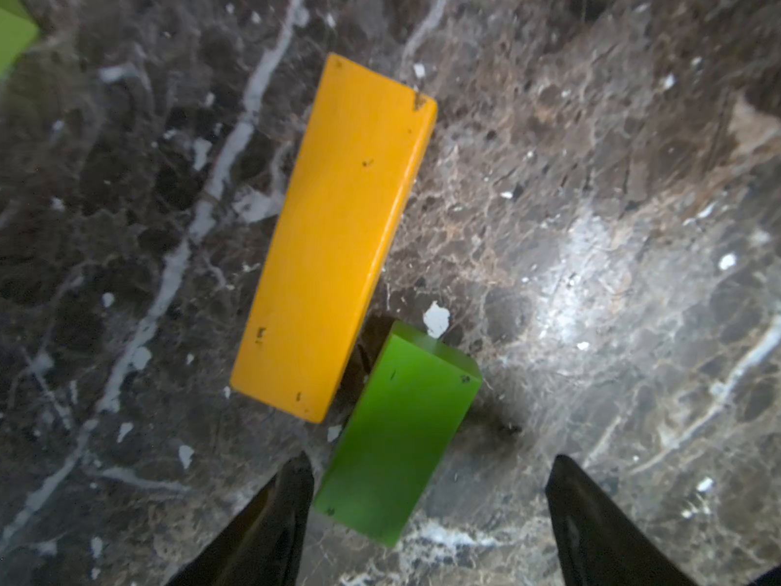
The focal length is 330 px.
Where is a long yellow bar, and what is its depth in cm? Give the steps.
Location: (364, 141)
Opposite edges: (279, 408), (384, 77)
Apparent size = sqrt((384 - 279)^2 + (408 - 77)^2) = 347 px
True size ≈ 8.9 cm
Depth = focal length * true size / apparent size = 330 * 8.9 / 347 = 8.5 cm
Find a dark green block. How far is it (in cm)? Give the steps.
Location: (423, 383)
Opposite edges: (352, 414), (441, 456)
Apparent size = sqrt((441 - 352)^2 + (456 - 414)^2) = 98 px
True size ≈ 2.9 cm
Depth = focal length * true size / apparent size = 330 * 2.9 / 98 = 9.8 cm
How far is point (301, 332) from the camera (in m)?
0.093
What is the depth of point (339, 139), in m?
0.084
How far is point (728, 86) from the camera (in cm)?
9.2
